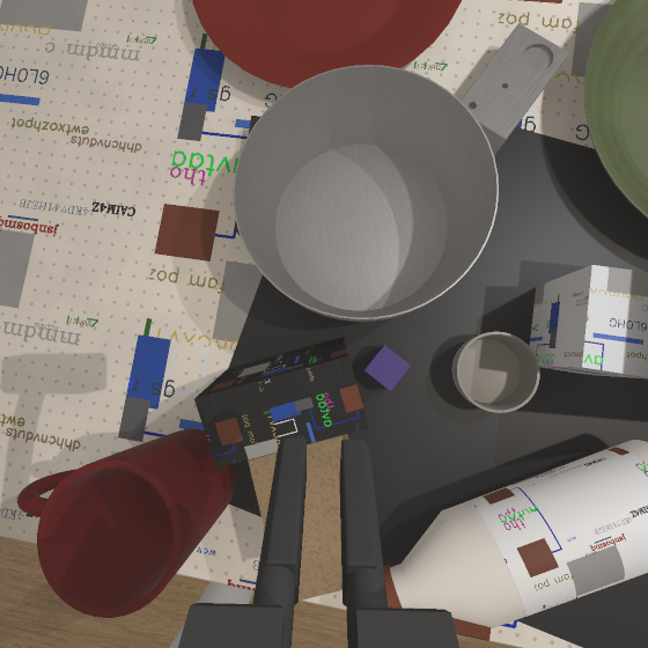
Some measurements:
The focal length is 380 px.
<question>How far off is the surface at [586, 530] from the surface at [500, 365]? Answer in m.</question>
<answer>0.12</answer>
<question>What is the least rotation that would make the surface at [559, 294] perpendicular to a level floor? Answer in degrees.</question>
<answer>0</answer>
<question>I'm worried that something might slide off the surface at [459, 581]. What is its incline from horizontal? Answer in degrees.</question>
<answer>32</answer>
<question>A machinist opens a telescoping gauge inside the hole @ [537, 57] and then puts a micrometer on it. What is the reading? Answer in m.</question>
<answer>0.02</answer>
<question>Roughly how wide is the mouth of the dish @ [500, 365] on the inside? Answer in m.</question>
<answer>0.05</answer>
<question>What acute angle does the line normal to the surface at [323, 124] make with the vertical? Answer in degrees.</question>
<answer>76</answer>
